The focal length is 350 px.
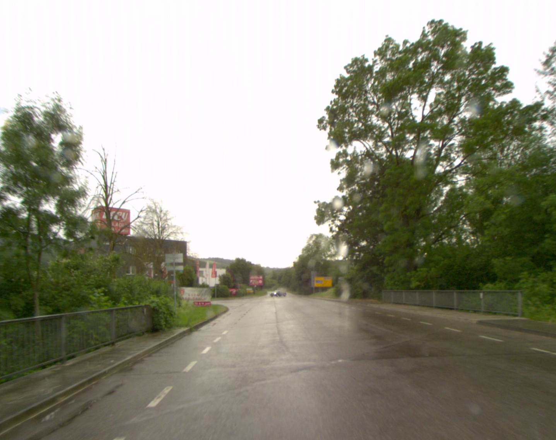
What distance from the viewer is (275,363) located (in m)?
7.22

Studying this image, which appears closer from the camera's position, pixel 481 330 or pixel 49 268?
pixel 481 330

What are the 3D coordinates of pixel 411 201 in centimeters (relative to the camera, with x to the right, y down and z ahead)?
(868, -106, 2315)

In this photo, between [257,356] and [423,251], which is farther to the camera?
[423,251]

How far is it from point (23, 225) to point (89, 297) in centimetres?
327

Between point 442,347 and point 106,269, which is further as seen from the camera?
point 106,269

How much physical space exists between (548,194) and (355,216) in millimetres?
16568

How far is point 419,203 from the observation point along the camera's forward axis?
23.0 metres

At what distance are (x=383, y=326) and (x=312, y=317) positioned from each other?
225 inches

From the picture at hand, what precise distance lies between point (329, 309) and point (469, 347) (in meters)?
15.9

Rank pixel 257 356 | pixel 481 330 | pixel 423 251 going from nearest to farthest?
pixel 257 356
pixel 481 330
pixel 423 251

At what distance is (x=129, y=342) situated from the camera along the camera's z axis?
10607 mm

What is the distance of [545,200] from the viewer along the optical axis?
18.3 meters

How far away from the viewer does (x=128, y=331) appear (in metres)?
9.98

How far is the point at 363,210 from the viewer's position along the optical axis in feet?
103

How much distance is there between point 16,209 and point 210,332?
24.4 feet

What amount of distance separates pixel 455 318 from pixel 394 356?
25.3 feet

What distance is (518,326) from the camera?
1222cm

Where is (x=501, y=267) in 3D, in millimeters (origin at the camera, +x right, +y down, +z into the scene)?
(12109, 2543, 18553)

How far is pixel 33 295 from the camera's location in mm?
11111

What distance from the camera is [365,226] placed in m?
28.9

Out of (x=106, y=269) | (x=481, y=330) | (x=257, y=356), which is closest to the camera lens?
(x=257, y=356)

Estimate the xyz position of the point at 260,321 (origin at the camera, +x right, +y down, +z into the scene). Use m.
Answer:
(-0.86, 5.16, 17.39)
